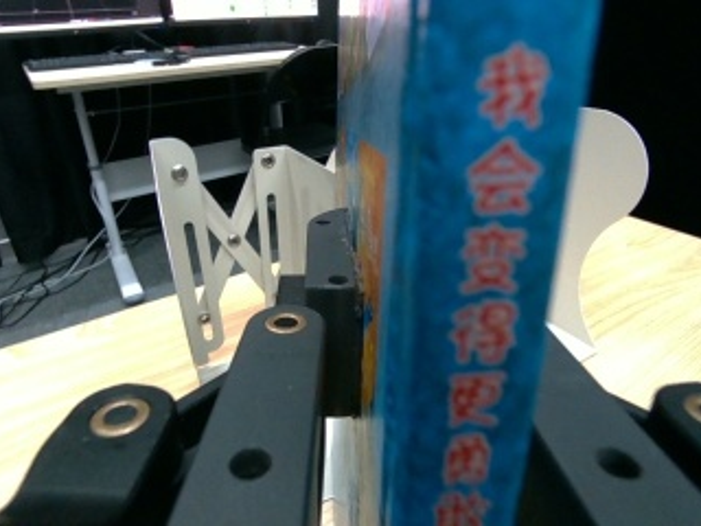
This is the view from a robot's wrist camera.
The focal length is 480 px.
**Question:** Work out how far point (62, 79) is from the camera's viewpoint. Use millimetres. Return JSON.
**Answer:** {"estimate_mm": 1306}

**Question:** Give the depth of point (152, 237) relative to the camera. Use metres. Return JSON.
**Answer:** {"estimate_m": 1.998}

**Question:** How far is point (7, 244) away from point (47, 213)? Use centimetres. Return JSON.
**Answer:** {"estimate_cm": 20.8}

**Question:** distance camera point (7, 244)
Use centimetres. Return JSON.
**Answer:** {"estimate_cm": 180.2}

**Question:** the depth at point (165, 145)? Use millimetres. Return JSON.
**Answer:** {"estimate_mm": 267}

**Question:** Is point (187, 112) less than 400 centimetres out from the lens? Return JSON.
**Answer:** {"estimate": true}

